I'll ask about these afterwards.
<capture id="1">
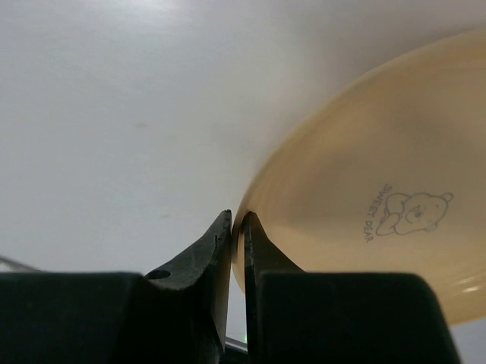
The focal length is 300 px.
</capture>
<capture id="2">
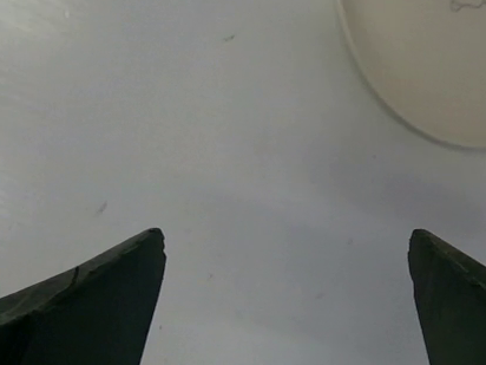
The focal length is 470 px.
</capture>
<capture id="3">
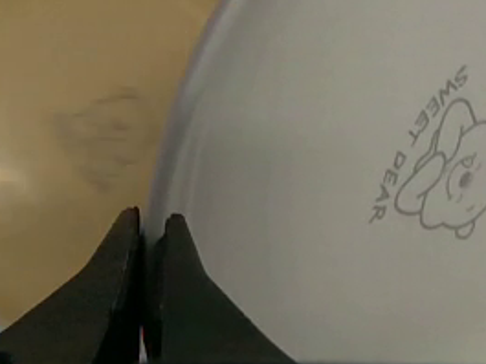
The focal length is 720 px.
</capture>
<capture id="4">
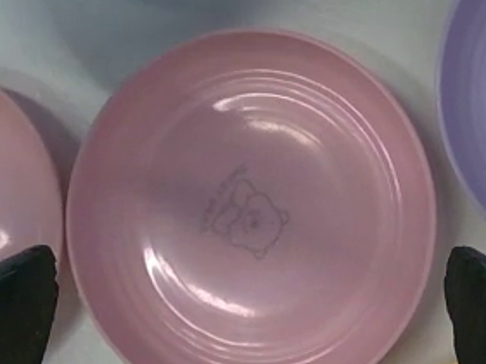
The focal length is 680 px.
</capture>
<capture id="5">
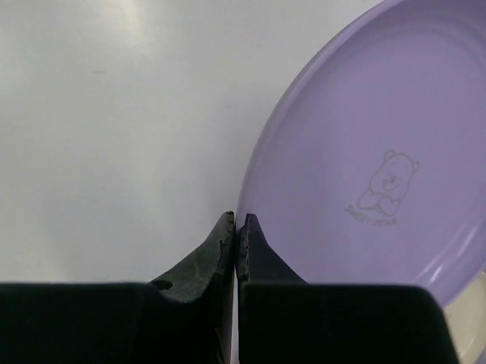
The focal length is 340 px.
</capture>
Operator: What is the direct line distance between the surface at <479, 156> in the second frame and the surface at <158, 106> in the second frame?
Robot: roughly 0.204 m
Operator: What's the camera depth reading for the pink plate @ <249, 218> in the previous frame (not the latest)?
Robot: roughly 0.371 m
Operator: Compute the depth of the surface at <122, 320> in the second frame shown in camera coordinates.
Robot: roughly 0.122 m
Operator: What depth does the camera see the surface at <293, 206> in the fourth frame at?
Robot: roughly 0.364 m
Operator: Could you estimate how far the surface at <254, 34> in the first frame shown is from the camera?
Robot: roughly 0.118 m
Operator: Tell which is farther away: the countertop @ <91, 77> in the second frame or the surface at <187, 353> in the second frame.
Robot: the surface at <187, 353> in the second frame
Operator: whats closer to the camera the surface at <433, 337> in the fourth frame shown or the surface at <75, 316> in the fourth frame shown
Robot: the surface at <433, 337> in the fourth frame shown
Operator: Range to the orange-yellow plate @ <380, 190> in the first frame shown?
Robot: roughly 0.152 m
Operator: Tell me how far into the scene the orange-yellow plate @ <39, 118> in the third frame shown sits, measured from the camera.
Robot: roughly 0.319 m
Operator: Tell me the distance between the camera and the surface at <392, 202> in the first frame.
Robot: roughly 0.156 m
